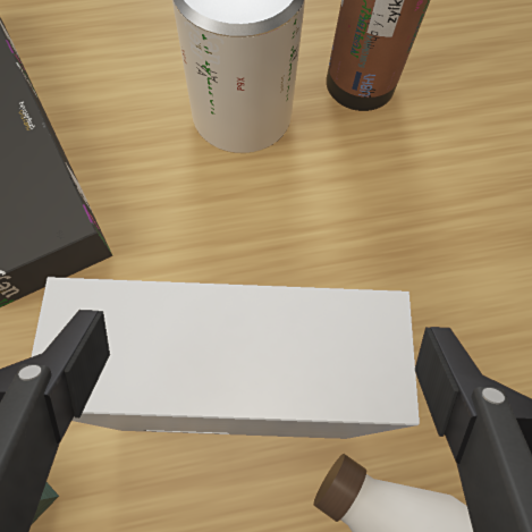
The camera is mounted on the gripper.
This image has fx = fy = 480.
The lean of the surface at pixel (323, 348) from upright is 90°.
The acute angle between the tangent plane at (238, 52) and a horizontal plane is 90°.
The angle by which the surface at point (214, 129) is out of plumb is 0°.
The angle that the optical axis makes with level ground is 68°.
